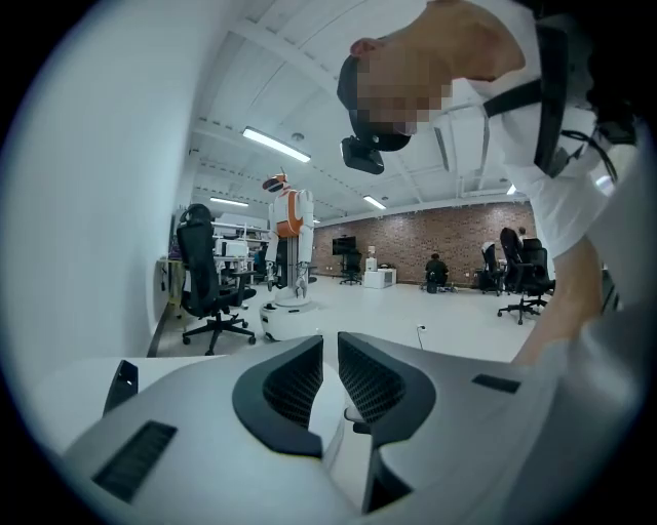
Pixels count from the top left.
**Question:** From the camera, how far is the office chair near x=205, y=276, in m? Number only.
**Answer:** 0.92

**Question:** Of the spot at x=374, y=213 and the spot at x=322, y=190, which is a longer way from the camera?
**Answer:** spot at x=374, y=213

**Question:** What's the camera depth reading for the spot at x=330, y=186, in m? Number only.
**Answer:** 4.14

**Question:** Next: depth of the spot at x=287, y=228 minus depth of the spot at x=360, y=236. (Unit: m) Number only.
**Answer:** -4.40

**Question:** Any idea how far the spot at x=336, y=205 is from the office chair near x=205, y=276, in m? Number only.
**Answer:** 5.35

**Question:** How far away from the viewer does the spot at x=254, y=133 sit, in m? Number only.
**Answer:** 1.67

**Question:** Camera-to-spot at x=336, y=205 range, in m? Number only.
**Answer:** 5.69

